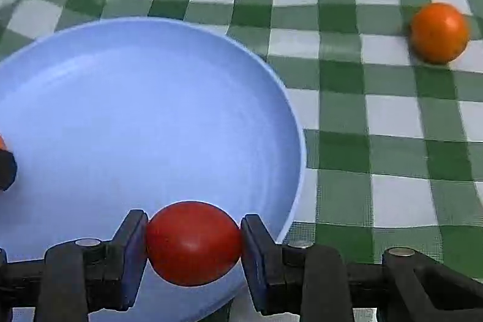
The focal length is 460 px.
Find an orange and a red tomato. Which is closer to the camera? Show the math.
Orange: at (438, 30), depth ≈ 25.0 cm
Red tomato: at (193, 242), depth ≈ 12.2 cm
Compare the depths: 12.2 < 25.0
Answer: red tomato
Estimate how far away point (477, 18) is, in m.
0.283
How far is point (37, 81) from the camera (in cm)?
27.0
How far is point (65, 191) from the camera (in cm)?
22.7
